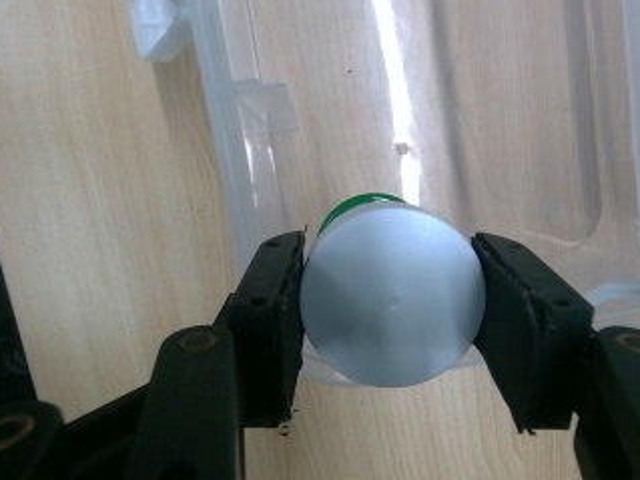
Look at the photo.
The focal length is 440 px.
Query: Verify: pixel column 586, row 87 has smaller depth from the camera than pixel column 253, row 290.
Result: No.
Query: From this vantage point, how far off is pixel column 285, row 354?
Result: 7.8 centimeters.
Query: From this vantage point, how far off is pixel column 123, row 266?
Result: 24.3 centimeters.
